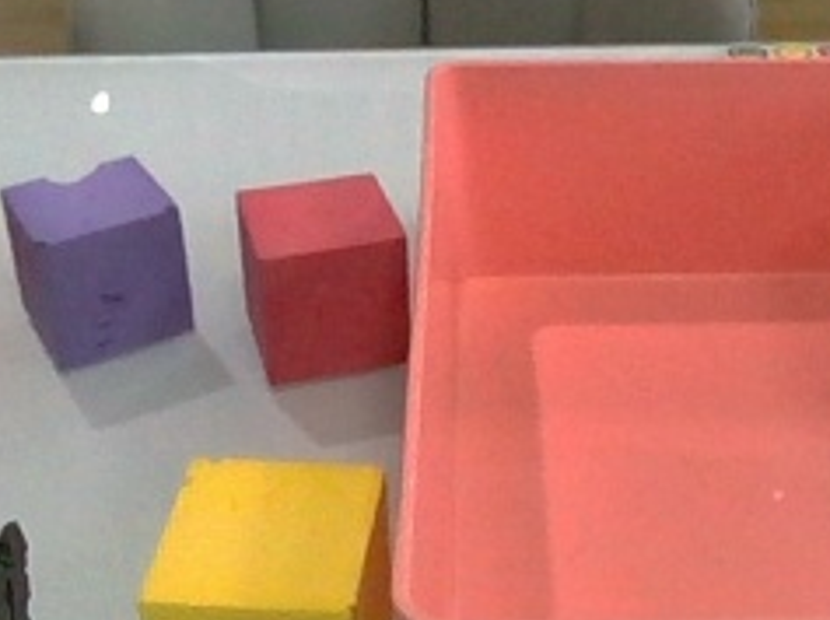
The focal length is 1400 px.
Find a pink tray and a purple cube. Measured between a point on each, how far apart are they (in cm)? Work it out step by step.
Pink tray: pixel (828, 425), depth ≈ 53.6 cm
Purple cube: pixel (103, 274), depth ≈ 56.6 cm
Offset across the image ≈ 29.1 cm
Depth offset = 56.6 - 53.6 = 3.0 cm
Straight-line distance = sqrt(offset across the image^2 + depth offset^2) = sqrt(29.1^2 + 3.0^2) = 29.3 cm
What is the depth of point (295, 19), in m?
1.076
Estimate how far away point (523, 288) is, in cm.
62.2
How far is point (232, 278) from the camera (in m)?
0.645
